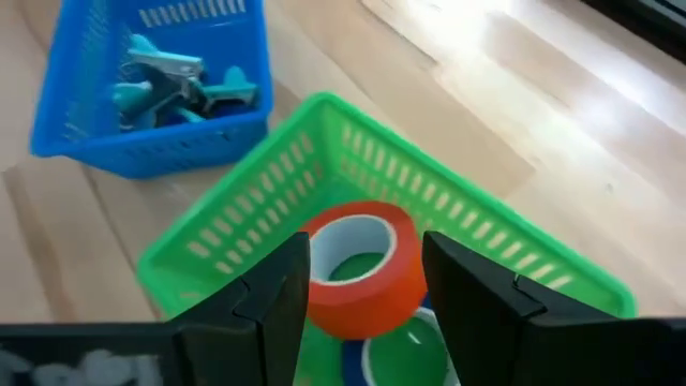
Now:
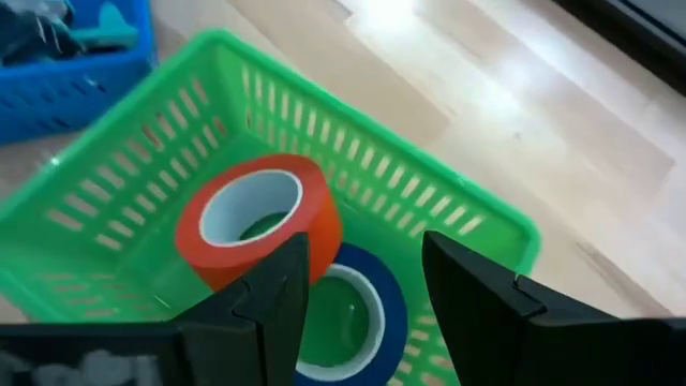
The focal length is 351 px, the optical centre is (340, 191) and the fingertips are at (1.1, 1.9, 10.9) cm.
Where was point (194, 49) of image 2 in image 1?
[306, 110]
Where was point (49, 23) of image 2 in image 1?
[189, 81]
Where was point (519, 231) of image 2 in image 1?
[610, 294]
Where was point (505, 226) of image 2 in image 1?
[595, 288]
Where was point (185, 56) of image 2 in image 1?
[299, 116]
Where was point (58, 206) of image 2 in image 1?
[195, 238]
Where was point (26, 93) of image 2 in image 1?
[173, 143]
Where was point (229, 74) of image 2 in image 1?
[331, 128]
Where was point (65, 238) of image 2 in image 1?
[196, 263]
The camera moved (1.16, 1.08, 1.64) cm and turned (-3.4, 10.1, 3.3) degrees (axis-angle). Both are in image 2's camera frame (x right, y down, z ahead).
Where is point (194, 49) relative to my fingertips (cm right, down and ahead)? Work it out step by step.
In image 1: (306, 110)
Lens distortion: small
Corrected for the turn = (306, 110) rotated by (3.4, -10.1, -3.3) degrees = (235, 88)
Disparity in x = 235 − 194 = 41 px
Pixels from centre = 235 − 340 = -105 px
Depth = (focal length × move right − pixels from centre × move ahead) ÷ disparity = (351 × 1.16 − (-105) × 1.64) ÷ 41 = (407.16 − (-172.2)) ÷ 41 = 579.36 ÷ 41 = 14.1 cm
Right of the camera = (x − centre x) × depth ÷ focal length = (194 − 340) × 14.1 ÷ 351 = -5.9 cm
Down from the camera = (y − centre y) × depth ÷ focal length = (49 − 191) × 14.1 ÷ 351 = -5.7 cm
From the fingertips = (right, down, depth) − fingertips = (-5.9, -5.7, 14.1) − (1.1, 1.9, 10.9) = (-7.0, -7.6, 3.2) cm
Between the fingers? no
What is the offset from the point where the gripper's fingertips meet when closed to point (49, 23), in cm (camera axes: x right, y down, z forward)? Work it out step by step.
In image 1: (189, 81)
Lens distortion: small
Corrected for the turn = (189, 81) rotated by (3.4, -10.1, -3.3) degrees = (97, 57)
Disparity in x = 97 − 49 = 48 px
Pixels from centre = 97 − 340 = -243 px
Depth = (focal length × move right − pixels from centre × move ahead) ÷ disparity = (351 × 1.16 − (-243) × 1.64) ÷ 48 = (407.16 − (-398.52)) ÷ 48 = 805.68 ÷ 48 = 16.8 cm
Right of the camera ≈ -14.1 cm
Down from the camera ≈ -8.2 cm
From the fingertips = (right, down, depth) − fingertips = (-14.1, -8.2, 16.8) − (1.1, 1.9, 10.9) = (-15.2, -10.1, 5.9) cm
Between the fingers? no
